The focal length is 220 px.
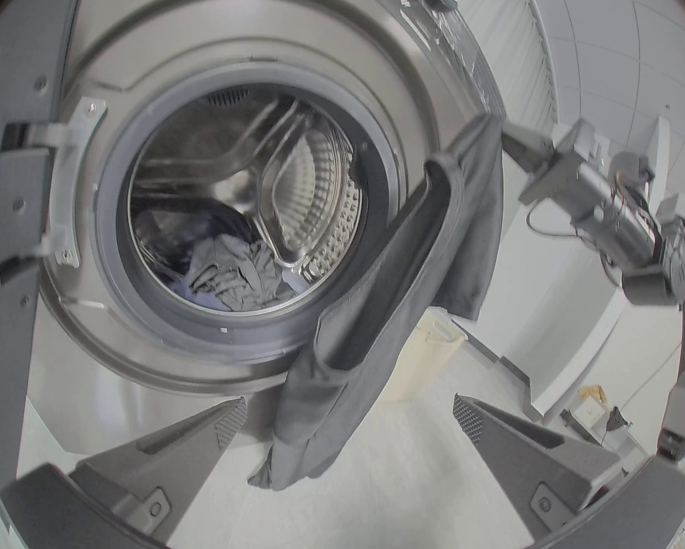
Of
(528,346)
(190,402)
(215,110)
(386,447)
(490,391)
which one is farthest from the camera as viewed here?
(528,346)

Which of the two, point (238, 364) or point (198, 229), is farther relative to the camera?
point (198, 229)

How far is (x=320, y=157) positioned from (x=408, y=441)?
34.37 inches

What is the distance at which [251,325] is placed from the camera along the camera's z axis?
0.296 metres

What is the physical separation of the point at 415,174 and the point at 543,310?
250.7cm

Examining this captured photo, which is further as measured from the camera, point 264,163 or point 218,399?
point 264,163

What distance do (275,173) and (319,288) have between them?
265 mm

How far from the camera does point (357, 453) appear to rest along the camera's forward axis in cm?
48.5

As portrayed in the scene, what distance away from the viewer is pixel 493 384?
1.400 metres

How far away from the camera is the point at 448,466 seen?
53.5 centimetres

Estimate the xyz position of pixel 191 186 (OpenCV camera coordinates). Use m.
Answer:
(-0.287, -0.172, 0.356)

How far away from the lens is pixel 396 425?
0.645 metres

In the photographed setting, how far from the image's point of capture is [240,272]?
0.333 metres

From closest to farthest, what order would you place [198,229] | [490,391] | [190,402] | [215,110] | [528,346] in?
[190,402] → [215,110] → [198,229] → [490,391] → [528,346]

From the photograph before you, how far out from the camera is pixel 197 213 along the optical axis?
1.291 ft

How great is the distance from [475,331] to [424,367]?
187.5cm

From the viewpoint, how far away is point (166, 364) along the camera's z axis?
19.6cm

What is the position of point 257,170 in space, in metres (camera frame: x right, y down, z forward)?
(-0.169, -0.210, 0.402)

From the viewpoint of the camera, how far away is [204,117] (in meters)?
0.317

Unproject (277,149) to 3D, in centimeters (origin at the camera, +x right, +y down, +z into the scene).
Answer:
(-12.9, -25.4, 40.2)

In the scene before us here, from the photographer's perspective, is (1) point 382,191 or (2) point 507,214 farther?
(2) point 507,214

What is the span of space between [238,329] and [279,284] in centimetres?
13.3

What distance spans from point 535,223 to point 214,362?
9.146ft
